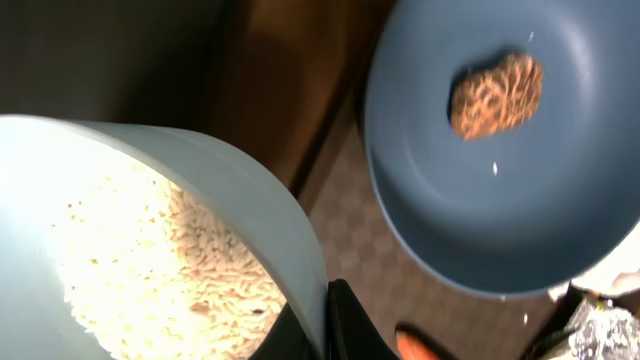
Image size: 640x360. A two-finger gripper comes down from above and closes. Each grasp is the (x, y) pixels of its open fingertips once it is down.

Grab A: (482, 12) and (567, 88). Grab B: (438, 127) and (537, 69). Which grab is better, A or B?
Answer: B

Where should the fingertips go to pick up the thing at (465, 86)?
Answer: [[475, 53], [503, 142]]

